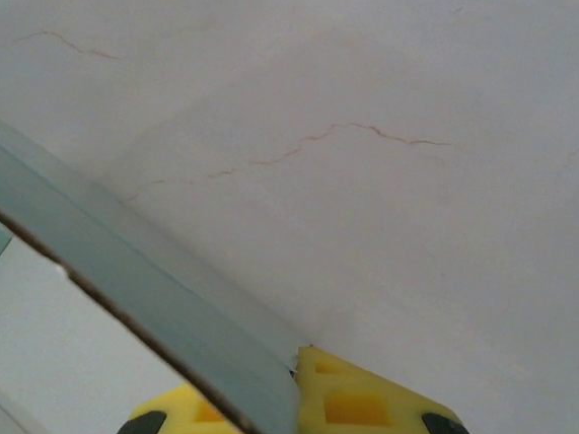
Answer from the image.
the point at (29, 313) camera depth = 9.5 in
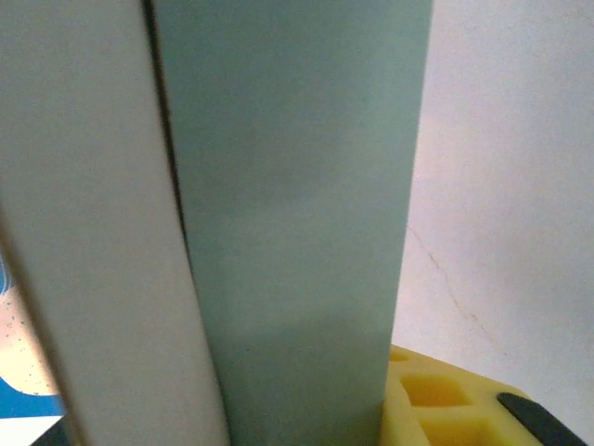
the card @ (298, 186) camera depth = 2.1 in
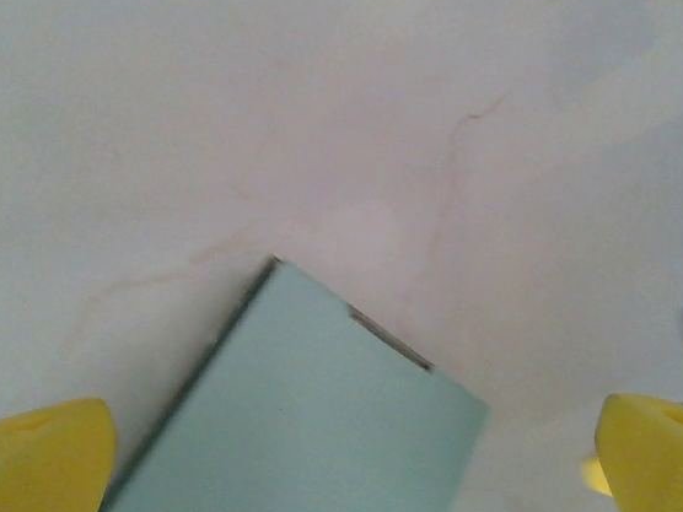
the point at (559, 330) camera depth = 12.6 in
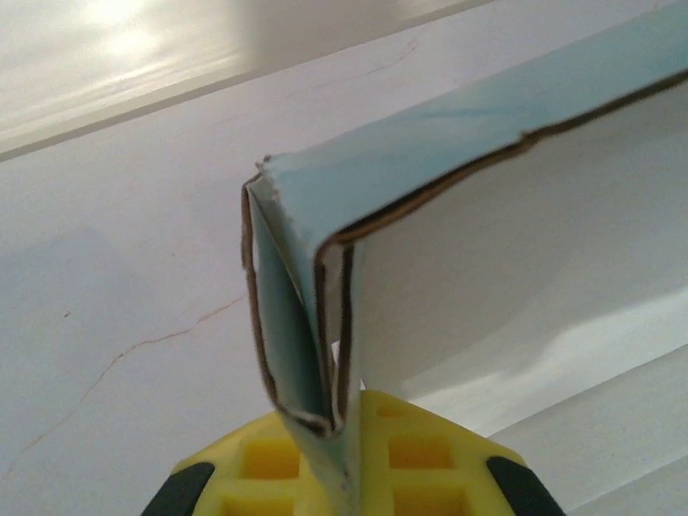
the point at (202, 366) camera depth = 8.0 in
